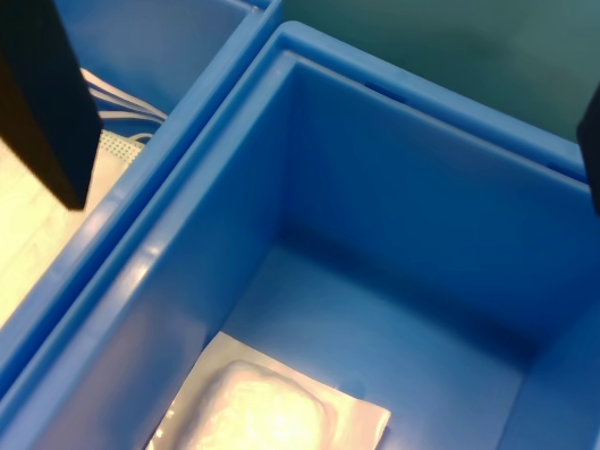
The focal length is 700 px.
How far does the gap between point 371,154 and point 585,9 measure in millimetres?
91

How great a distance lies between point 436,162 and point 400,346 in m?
0.10

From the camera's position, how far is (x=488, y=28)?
268 millimetres

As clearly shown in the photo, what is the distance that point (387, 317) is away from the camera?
1.079ft

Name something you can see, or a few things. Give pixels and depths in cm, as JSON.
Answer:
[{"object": "cotton packet", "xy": [272, 430], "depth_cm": 27.4}]

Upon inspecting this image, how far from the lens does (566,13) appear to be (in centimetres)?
24.7

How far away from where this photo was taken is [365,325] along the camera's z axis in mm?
325

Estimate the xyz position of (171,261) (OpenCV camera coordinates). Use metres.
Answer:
(-0.041, 0.012, 0.225)

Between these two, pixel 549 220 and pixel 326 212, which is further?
pixel 326 212

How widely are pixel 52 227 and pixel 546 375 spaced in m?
0.23

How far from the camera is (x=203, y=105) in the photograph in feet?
0.77

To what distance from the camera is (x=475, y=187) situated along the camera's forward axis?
256mm

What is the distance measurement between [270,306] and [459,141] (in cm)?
12.8

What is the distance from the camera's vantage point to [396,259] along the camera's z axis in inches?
12.72

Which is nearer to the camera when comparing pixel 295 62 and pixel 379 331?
pixel 295 62

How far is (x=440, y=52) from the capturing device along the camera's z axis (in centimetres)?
28.8

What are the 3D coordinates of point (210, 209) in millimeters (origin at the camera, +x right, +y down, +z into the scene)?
(-30, -5, 237)

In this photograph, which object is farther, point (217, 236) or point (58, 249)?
point (58, 249)
